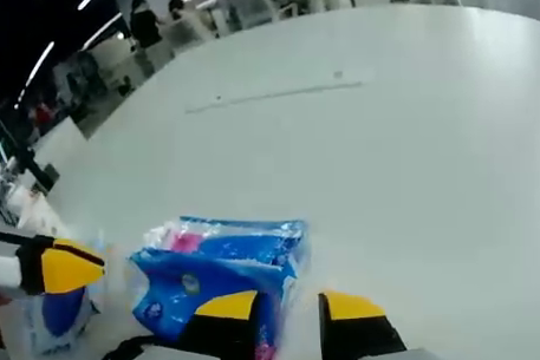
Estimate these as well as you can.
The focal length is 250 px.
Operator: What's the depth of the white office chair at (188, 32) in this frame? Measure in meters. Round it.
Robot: 2.25
